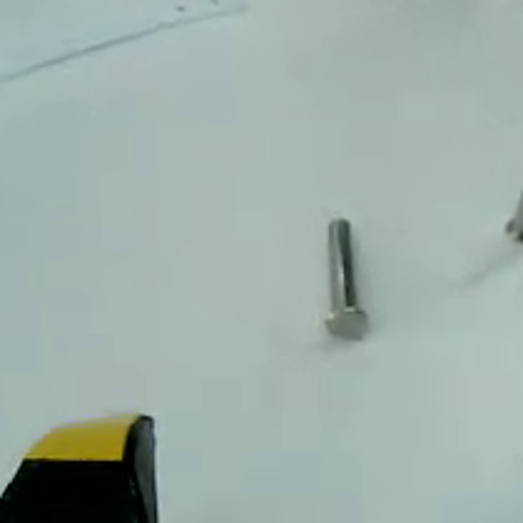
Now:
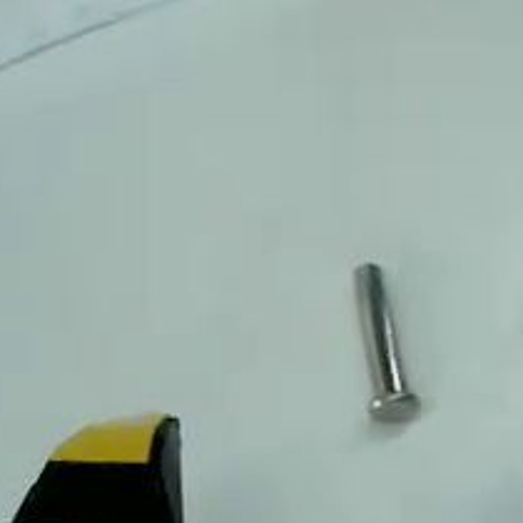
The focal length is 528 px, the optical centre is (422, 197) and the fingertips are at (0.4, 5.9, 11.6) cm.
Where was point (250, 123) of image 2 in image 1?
[255, 120]
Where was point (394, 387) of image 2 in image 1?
[349, 306]
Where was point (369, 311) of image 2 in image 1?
[339, 254]
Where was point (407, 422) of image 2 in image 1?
[358, 339]
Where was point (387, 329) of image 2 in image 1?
[351, 267]
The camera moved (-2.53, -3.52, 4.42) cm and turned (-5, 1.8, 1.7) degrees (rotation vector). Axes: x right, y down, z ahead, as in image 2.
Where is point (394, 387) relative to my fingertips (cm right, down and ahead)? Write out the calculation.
In image 1: (349, 306)
Lens distortion: small
Corrected for the turn = (349, 306) rotated by (5, -1.8, -1.7) degrees = (336, 261)
Parallax in y = 261 - 387 = -126 px
Pixels from centre = 261 - 197 = 64 px
Depth = (focal length * move down - pixels from centre * move ahead) / parallax = (528 * (-3.52) - 64 * 4.42) / (-126) = (-1858.56 - 282.88) / (-126) = -2141.44 / (-126) = 17.0 cm
Right of the camera ~ -0.9 cm
Down from the camera ~ 6.4 cm
Offset = (right, down, depth) - fingertips = (-0.9, 6.4, 17.0) - (0.4, 5.9, 11.6) = (-1.3, 0.5, 5.4) cm
Between the fingers? no
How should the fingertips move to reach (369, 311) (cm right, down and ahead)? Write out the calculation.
In image 1: (339, 254)
Lens distortion: small
Corrected for the turn = (339, 254) rotated by (5, -1.8, -1.7) degrees = (323, 211)
Parallax in y = 211 - 311 = -100 px
Pixels from centre = 211 - 197 = 14 px
Depth = (focal length * move down - pixels from centre * move ahead) / parallax = (528 * (-3.52) - 14 * 4.42) / (-100) = (-1858.56 - 61.88) / (-100) = -1920.44 / (-100) = 19.2 cm
Right of the camera = (x - centre x) * depth / focal length = (369 - 422) * 19.2 / 528 = -1.9 cm
Down from the camera = (y - centre y) * depth / focal length = (311 - 197) * 19.2 / 528 = 4.1 cm
Offset = (right, down, depth) - fingertips = (-1.9, 4.1, 19.2) - (0.4, 5.9, 11.6) = (-2.3, -1.8, 7.6) cm
Between the fingers? no
